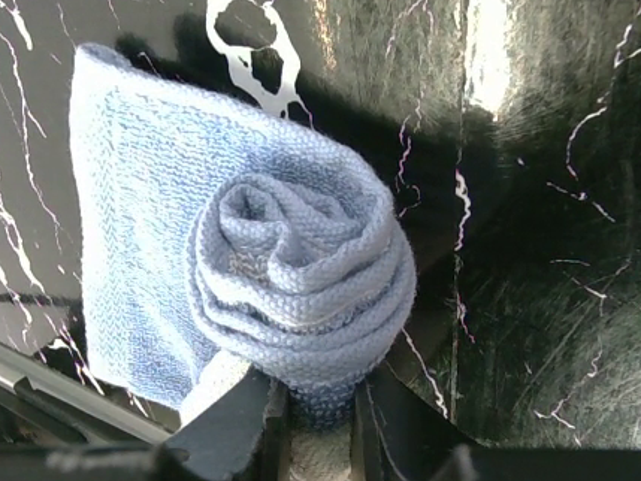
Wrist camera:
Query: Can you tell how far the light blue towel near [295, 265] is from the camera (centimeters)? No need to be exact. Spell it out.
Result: eleven centimetres
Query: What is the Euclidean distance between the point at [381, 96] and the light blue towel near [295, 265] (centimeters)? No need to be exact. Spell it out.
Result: four centimetres
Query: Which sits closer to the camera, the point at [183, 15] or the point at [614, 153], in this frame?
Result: the point at [614, 153]
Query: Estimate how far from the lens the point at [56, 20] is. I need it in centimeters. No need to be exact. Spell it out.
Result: seventeen centimetres
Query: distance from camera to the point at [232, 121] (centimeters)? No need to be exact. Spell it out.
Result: thirteen centimetres
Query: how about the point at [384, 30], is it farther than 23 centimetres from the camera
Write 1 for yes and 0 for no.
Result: 0
